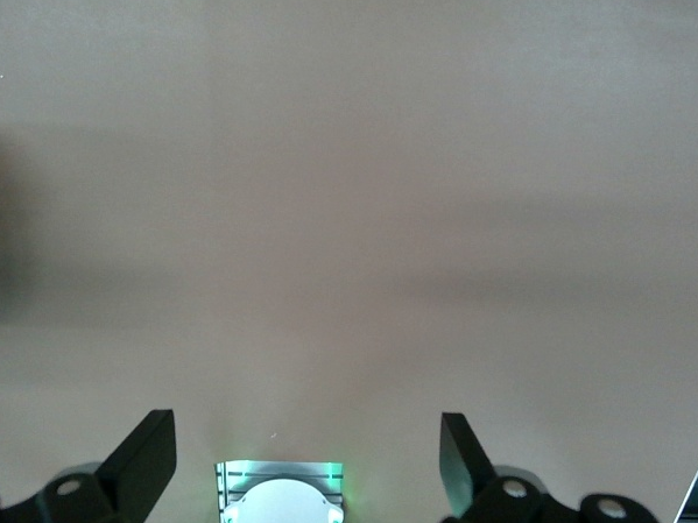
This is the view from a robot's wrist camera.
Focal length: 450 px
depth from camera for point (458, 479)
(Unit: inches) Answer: It's about 5.0 in away.
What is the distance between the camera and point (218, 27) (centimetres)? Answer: I'd estimate 47.2 cm.
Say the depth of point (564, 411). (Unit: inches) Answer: Roughly 26.7 in.
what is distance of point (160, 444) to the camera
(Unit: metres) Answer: About 0.137 m from the camera.
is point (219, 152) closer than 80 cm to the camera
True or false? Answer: true
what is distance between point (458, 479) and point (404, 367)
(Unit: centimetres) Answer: Around 51.9 cm.
